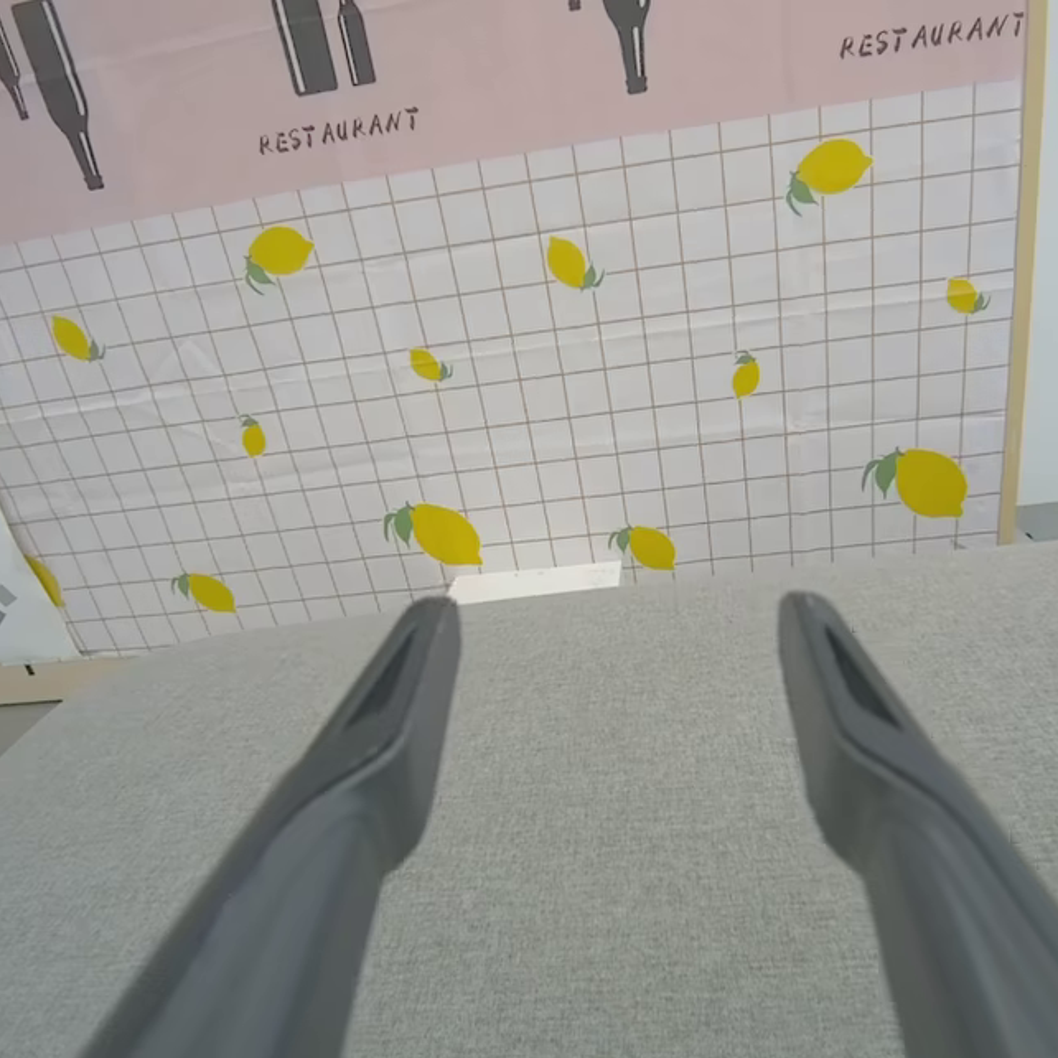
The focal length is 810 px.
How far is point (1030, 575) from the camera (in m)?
0.419
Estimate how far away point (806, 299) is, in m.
0.859
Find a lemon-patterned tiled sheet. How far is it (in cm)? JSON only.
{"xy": [628, 348], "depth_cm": 89.6}
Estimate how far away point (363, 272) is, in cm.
88.0
